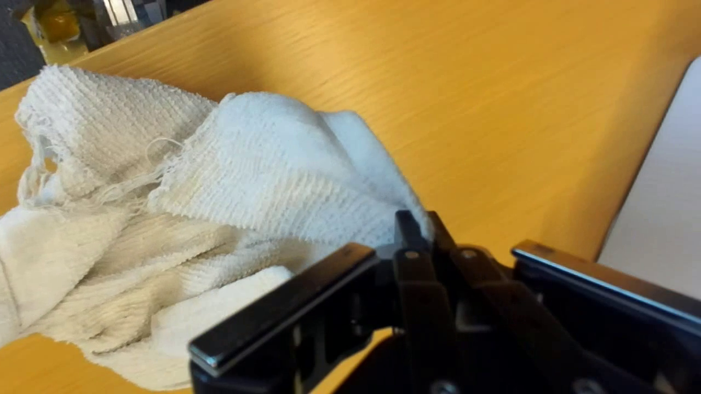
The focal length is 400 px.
[INFO] viewer distance to point (121,50): 11 inches
[INFO] depth reading for point (575,152): 15 inches
[INFO] range offset point (626,250) behind point (393,306): 11 inches
[INFO] point (393,306) / point (187,84) distance: 9 inches
[INFO] closest between point (231,193) and point (187,84): point (231,193)
